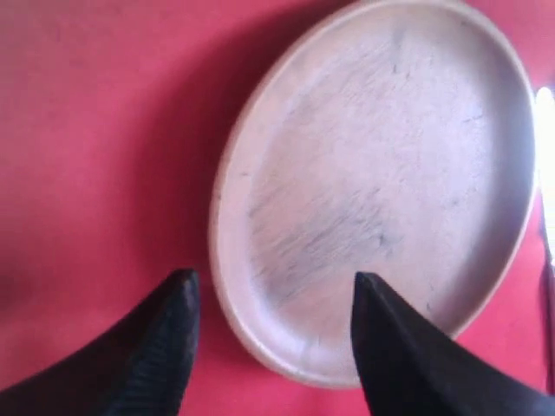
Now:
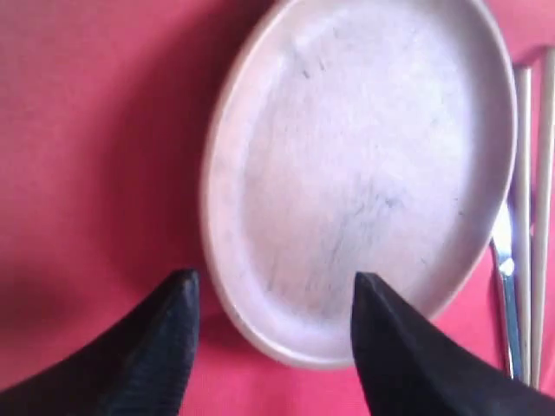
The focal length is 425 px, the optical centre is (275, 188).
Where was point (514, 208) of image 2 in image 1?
out of view
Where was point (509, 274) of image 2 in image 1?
out of view
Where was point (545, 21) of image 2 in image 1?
out of view
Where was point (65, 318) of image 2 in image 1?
[153, 264]
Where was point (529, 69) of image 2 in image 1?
out of view
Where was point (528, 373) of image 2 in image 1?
out of view
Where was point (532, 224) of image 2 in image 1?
out of view
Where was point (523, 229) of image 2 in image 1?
out of view
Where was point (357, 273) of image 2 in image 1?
on the gripper
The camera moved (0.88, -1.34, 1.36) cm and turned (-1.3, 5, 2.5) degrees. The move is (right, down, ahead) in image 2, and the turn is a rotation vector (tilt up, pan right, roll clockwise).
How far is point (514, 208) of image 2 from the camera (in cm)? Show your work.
In image 1: out of view, so can't triangulate
Estimated depth ≈ 23.2 cm
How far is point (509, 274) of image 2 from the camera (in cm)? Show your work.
In image 1: out of view, so can't triangulate
Estimated depth ≈ 24.5 cm
